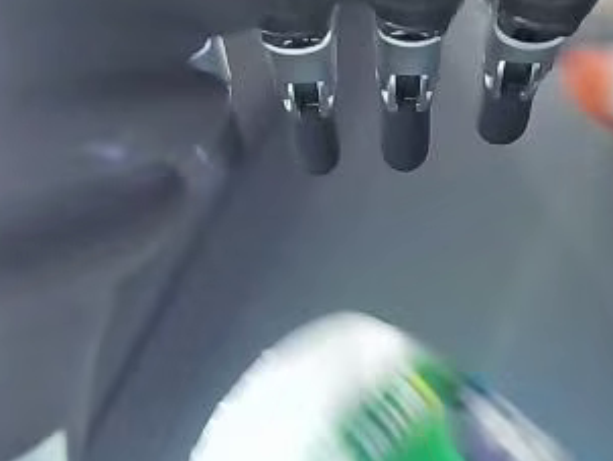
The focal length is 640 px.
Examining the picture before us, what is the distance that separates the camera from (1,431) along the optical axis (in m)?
0.088

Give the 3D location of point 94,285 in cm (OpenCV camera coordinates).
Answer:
(-2.5, 0.6, 8.1)

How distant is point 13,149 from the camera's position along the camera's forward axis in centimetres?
6.9

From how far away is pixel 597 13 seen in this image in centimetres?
18.3

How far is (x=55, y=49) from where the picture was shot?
0.067 metres

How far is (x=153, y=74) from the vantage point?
7.5 cm

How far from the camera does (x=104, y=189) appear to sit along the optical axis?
0.075 metres

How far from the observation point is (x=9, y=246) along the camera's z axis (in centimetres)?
7.2

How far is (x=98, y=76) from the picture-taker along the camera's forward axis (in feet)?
0.231

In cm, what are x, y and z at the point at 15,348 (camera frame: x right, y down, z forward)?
(-3.4, 1.4, 8.0)

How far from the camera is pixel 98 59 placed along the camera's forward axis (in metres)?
0.070
